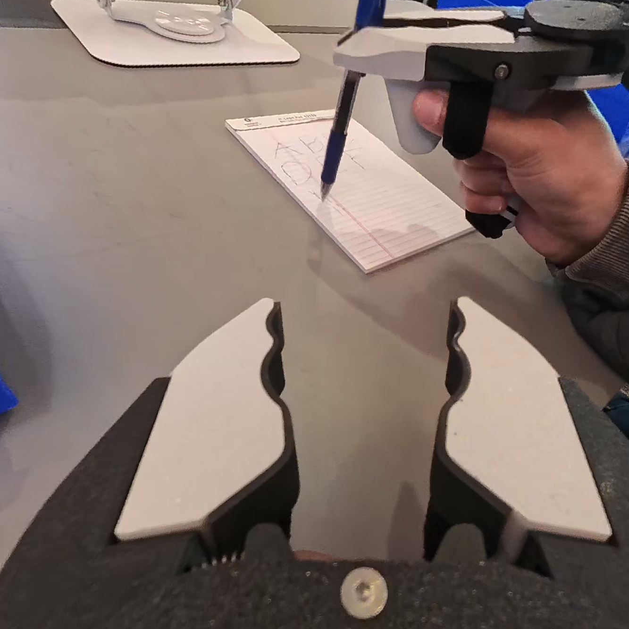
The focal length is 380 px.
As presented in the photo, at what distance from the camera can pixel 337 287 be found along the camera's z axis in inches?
9.82

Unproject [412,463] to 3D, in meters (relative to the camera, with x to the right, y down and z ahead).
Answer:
(0.050, 0.074, 0.179)

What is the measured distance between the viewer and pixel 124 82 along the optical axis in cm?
38.4

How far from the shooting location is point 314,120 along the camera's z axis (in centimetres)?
38.5

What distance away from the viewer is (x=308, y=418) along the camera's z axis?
0.190 m

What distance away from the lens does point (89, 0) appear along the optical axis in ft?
1.589

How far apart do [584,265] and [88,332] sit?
0.912ft

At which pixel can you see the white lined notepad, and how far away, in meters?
(387, 209), 0.308 meters

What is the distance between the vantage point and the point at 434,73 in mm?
184

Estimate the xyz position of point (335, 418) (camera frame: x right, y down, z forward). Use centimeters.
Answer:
(1.3, 5.4, 19.1)

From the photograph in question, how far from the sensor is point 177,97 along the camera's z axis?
38.1 centimetres

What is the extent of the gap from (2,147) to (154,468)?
0.317 meters

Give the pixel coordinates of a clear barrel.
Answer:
(342, 121)

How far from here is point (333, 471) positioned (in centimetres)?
17.4

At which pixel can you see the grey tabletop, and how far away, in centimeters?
(122, 229), 26.1 centimeters

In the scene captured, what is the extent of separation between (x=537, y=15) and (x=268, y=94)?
0.292 m
